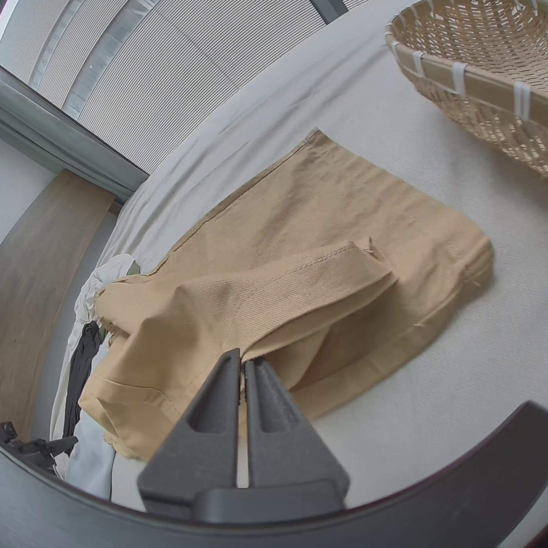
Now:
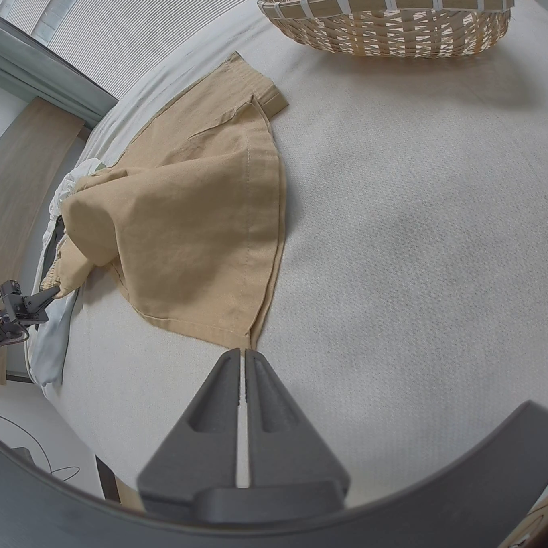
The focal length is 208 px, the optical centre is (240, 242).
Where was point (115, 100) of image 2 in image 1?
[146, 175]
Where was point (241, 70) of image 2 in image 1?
[347, 163]
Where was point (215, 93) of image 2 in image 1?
[313, 202]
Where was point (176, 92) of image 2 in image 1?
[229, 183]
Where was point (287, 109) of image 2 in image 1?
[496, 282]
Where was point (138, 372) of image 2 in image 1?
out of view
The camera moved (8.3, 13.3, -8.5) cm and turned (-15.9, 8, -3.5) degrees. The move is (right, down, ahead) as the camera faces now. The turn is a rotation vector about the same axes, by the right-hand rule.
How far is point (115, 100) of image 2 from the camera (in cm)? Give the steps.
In image 1: (146, 175)
Lens distortion: too large to triangulate
Depth by eye ≈ 100.8 cm
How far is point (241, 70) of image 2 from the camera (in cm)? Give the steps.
In image 1: (347, 163)
Lens distortion: too large to triangulate
Depth by eye ≈ 25.1 cm
